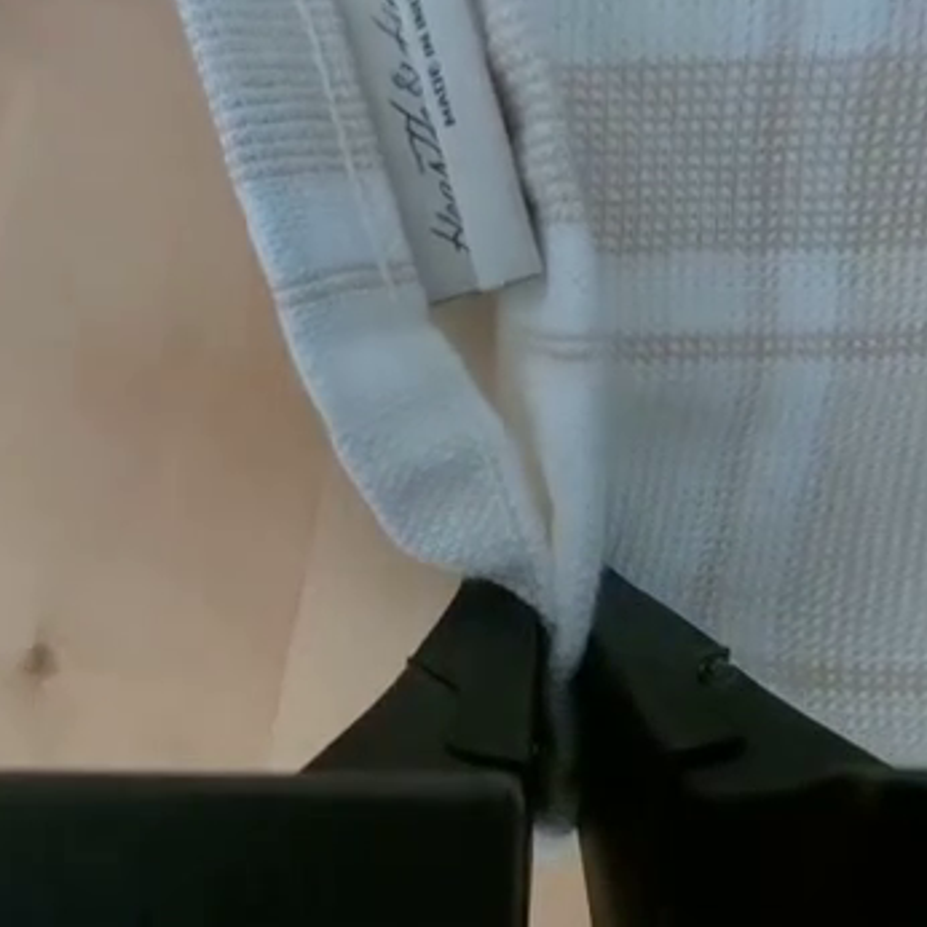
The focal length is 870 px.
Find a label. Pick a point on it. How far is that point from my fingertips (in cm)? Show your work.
Where the fingertips would meet: pixel (548, 605), depth ≈ 11.0 cm
Label: pixel (446, 186), depth ≈ 9.5 cm
Ahead = object depth − fingertip depth = 9.5 − 11.0 = -1.5 cm
Right of the fingertips ≈ -1.3 cm
Down from the fingertips ≈ -4.8 cm
Total distance = √(ahead² + right² + down²) = √((-1.5)² + (-1.3)² + (-4.8)²) = 5.2 cm
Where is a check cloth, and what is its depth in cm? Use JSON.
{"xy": [909, 336], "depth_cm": 9.9}
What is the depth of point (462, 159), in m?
0.095
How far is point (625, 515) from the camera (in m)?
0.105
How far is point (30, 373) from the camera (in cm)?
10.4
